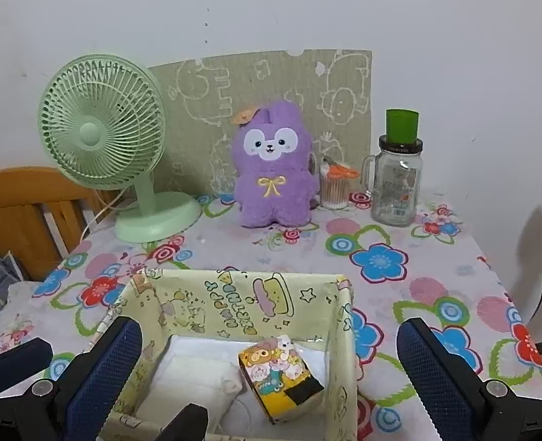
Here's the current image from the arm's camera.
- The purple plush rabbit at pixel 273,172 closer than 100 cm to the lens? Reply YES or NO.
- YES
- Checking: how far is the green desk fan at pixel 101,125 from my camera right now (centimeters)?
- Roughly 37.9 cm
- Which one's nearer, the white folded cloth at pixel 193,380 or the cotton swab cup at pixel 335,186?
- The white folded cloth
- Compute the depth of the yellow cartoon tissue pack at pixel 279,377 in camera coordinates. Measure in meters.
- Roughly 0.244 m
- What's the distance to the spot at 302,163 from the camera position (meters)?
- Roughly 0.519 m
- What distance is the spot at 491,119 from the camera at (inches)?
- Roughly 20.4 in
